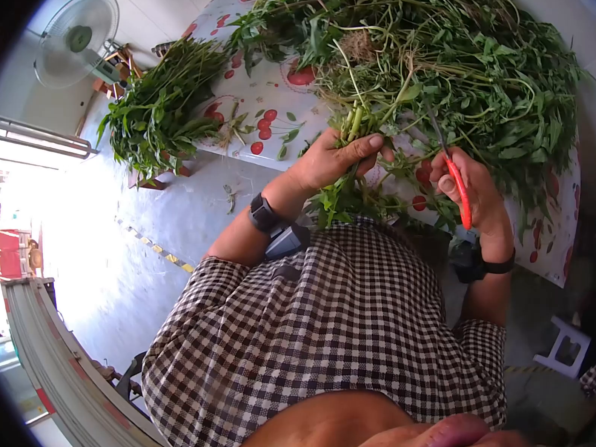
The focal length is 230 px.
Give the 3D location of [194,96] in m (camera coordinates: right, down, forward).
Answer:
(-0.250, -0.294, 0.446)

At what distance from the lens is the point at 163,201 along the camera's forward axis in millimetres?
1482

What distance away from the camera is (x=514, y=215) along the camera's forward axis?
1.004ft

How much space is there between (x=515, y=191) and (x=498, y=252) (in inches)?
8.16

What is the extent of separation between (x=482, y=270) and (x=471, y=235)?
0.307 ft

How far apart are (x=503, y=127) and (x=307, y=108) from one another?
37.4cm

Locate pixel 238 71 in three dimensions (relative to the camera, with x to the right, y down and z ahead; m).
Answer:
(-0.145, -0.343, 0.434)

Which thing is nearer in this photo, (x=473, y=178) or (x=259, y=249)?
(x=473, y=178)

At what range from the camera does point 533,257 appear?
11.49 inches

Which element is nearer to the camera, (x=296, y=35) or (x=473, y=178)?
(x=473, y=178)

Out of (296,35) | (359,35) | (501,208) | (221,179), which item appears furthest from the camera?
(221,179)

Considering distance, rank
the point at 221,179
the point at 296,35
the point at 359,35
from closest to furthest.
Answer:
the point at 359,35
the point at 296,35
the point at 221,179

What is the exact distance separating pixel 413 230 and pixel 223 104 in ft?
1.777

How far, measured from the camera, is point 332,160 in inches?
10.07

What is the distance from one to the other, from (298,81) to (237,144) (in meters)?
0.174

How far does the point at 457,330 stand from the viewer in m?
0.287

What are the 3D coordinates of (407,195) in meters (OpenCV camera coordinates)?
(0.181, -0.048, 0.355)

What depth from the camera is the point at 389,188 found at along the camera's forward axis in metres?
0.355

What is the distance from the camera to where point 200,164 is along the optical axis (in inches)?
54.48

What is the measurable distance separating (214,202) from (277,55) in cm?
105.2

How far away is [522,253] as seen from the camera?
0.299 metres

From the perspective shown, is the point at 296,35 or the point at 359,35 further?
the point at 296,35

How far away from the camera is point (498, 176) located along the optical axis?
0.296 m
